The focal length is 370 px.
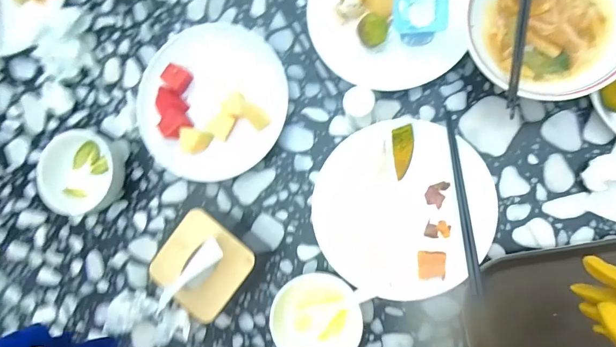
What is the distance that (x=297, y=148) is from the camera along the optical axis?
20.67 inches

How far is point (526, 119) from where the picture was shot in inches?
18.52

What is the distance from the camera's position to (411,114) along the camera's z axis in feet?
1.648

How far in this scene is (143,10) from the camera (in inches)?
23.43

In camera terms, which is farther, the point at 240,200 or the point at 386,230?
the point at 240,200

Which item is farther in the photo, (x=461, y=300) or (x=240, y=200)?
(x=240, y=200)

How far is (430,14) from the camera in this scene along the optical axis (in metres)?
0.440

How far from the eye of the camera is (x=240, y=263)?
0.441 metres

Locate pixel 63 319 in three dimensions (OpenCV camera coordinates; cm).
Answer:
(-37.6, 22.6, 56.6)

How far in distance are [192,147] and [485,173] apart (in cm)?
39.5

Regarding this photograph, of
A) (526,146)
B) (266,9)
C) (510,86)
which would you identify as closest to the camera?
(510,86)

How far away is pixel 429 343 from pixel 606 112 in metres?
0.356

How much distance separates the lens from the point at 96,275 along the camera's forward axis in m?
0.565

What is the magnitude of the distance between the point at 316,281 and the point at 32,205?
479 mm

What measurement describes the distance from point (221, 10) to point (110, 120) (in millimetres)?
243

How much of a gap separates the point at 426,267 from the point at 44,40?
64.2 centimetres

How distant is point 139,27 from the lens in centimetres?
59.5

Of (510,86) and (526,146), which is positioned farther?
(526,146)

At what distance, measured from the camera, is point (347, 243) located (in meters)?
0.476

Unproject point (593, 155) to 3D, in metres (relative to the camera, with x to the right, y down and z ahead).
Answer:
(0.356, -0.022, 0.453)

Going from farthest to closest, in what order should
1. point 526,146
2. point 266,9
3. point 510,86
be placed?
point 266,9
point 526,146
point 510,86

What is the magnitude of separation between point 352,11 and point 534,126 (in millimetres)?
280

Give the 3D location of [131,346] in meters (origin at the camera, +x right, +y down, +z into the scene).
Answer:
(-0.261, 0.258, 0.540)
